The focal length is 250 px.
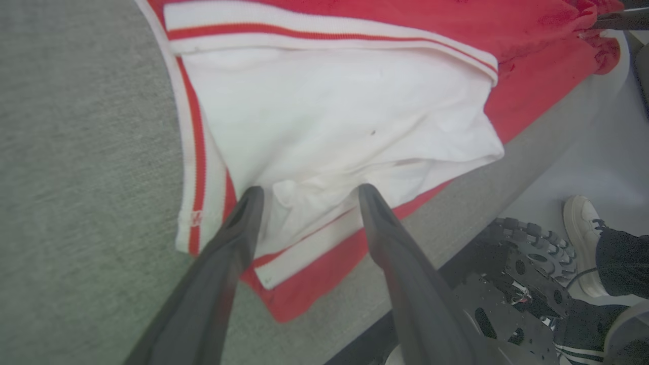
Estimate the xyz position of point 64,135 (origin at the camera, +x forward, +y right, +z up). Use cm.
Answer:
(8.7, -9.5, 1.4)

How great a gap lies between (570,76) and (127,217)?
34.8 cm

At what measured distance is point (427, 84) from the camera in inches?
5.50

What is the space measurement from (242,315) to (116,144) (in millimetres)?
84

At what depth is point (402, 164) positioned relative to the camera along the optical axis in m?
0.14

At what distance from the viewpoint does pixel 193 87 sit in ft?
0.34

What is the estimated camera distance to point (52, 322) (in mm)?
79

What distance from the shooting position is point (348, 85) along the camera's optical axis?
4.88 inches

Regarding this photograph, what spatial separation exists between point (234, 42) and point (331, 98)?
4.9cm

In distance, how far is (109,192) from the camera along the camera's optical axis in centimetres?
9.0

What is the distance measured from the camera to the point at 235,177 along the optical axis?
10.5cm

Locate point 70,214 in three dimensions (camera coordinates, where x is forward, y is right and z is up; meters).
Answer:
(0.084, -0.090, -0.014)

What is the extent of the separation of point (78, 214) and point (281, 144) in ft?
0.26

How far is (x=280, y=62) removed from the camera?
0.12 m

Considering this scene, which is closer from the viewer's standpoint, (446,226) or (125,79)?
(125,79)

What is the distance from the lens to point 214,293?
2.45 inches

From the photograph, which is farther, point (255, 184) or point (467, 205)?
point (467, 205)

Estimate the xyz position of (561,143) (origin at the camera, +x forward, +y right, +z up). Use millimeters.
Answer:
(211, 208, 27)

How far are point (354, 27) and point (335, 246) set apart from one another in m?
0.11

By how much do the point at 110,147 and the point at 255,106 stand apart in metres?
0.06
